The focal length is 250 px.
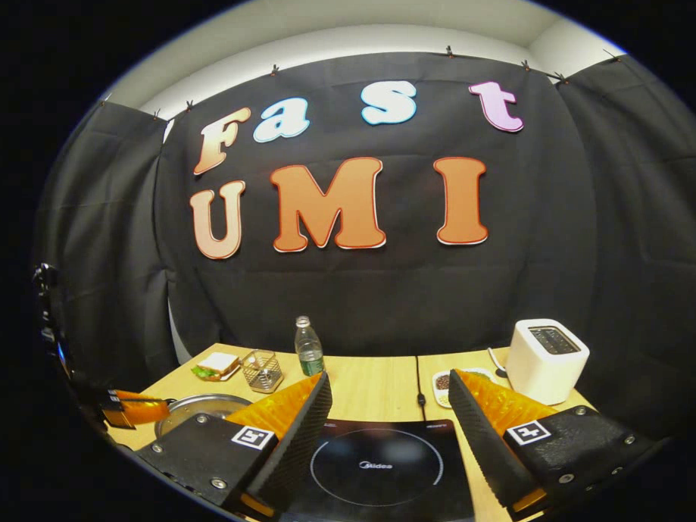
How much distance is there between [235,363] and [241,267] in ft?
1.238

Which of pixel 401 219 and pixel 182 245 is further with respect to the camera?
pixel 182 245

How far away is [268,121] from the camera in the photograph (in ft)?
2.442

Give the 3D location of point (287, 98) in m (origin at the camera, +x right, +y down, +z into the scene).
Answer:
(-0.269, -0.714, 0.724)

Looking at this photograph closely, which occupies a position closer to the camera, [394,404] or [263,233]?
[394,404]

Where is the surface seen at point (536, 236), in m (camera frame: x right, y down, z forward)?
(0.601, -0.098, 0.605)

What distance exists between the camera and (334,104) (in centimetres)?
69.1

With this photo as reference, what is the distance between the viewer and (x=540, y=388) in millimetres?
282

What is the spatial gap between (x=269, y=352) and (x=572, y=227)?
1086 mm

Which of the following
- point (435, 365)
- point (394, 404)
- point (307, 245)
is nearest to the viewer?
point (394, 404)

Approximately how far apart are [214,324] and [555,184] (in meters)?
1.473

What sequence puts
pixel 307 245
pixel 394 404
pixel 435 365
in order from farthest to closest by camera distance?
pixel 307 245, pixel 435 365, pixel 394 404

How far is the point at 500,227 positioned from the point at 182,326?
1216 mm

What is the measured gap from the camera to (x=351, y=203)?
714 mm

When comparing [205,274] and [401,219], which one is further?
[205,274]

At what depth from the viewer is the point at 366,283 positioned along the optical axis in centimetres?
73.6

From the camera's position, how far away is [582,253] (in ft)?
1.837

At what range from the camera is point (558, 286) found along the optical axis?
59.9 centimetres

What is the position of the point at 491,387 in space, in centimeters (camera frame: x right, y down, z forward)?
(7.6, 7.9, 9.8)

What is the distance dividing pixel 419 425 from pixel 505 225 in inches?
26.23

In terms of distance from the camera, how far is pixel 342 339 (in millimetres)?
772

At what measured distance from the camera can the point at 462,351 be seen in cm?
69.4

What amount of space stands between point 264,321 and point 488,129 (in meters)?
1.094
